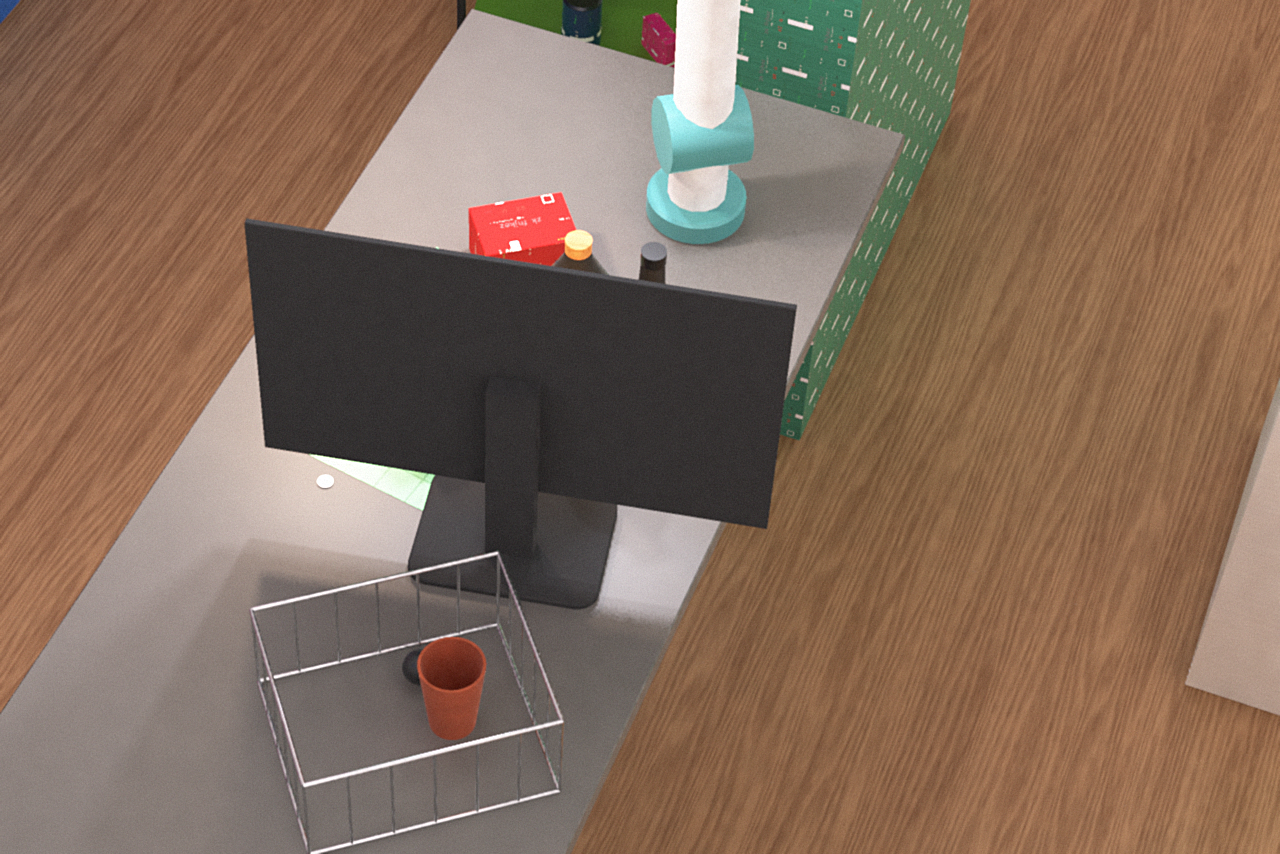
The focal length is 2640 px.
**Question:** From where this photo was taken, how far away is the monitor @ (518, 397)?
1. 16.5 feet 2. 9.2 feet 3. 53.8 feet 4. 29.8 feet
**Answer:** 2.

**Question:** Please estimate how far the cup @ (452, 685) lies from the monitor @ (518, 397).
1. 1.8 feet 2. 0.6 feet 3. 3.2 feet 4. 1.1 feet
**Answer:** 4.

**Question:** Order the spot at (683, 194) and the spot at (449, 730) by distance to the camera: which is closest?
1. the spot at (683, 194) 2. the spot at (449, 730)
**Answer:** 2.

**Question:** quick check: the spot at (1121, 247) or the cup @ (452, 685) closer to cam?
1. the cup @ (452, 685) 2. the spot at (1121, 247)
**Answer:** 1.

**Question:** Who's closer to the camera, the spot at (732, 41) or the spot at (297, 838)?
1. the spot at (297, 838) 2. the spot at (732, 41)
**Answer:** 1.

